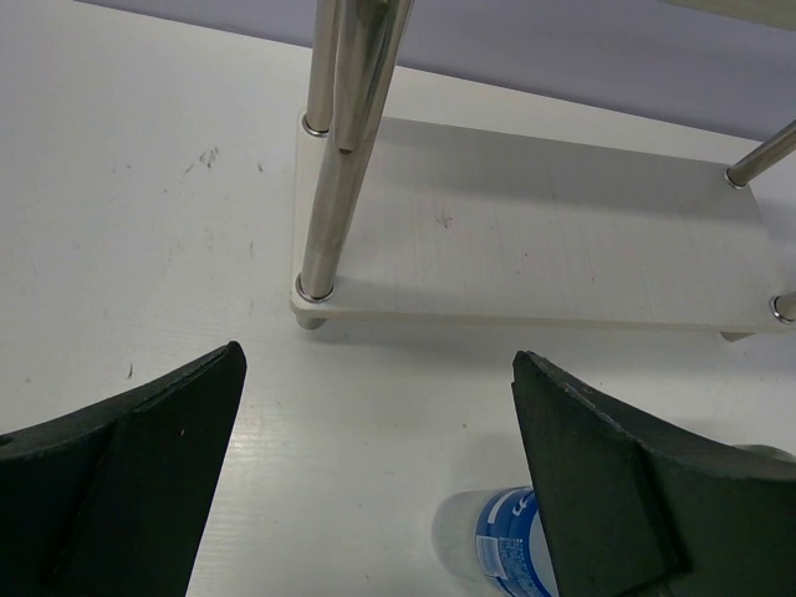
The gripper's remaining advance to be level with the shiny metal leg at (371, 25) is ten centimetres.
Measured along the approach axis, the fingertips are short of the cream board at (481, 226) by twenty-five centimetres.
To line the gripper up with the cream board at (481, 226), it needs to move eight centimetres to the right.
